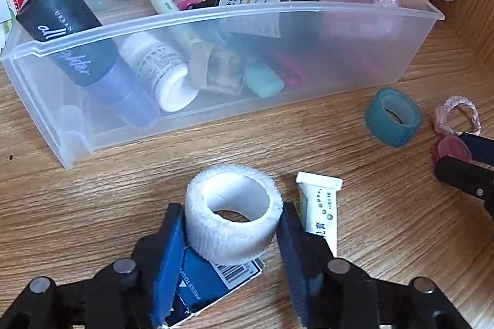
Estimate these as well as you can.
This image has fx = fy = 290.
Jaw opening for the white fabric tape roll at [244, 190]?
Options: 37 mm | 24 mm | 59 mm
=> 37 mm
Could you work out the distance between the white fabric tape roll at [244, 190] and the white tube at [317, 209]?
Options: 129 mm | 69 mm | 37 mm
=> 37 mm
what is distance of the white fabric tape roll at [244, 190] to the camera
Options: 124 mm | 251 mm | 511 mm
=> 124 mm
